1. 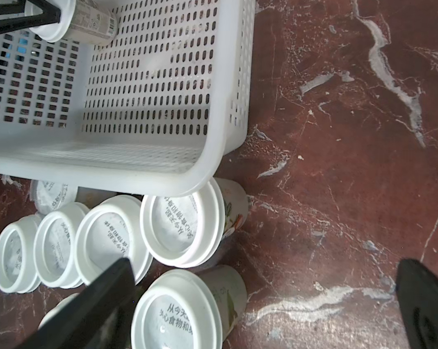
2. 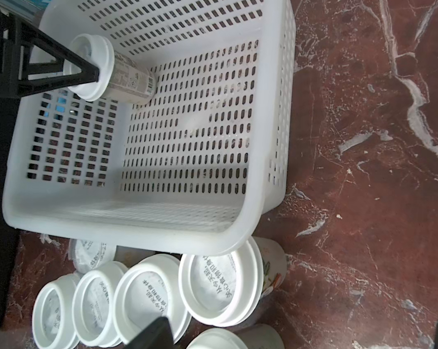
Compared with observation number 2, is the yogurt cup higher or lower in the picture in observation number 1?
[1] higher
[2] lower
[1] higher

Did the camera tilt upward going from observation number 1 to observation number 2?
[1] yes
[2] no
[1] yes

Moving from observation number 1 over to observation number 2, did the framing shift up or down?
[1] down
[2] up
[2] up

